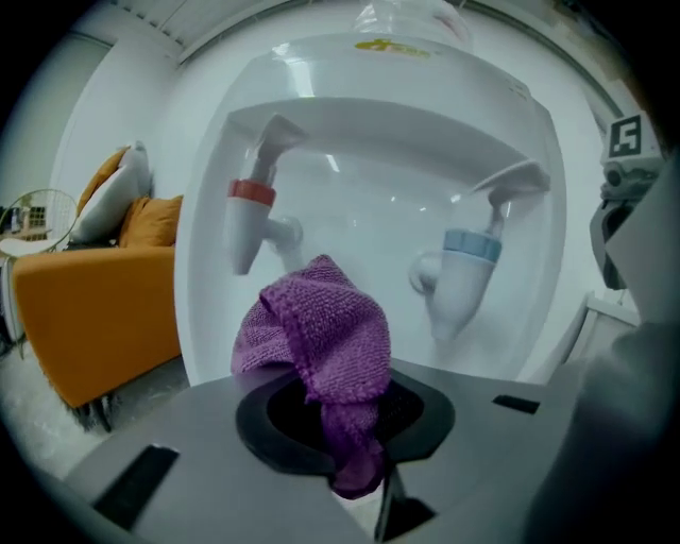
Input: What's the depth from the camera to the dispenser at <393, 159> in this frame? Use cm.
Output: Approx. 39.4 cm
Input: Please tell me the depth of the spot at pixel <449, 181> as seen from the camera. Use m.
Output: Approx. 0.369 m
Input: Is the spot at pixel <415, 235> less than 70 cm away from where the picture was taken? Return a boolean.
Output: True
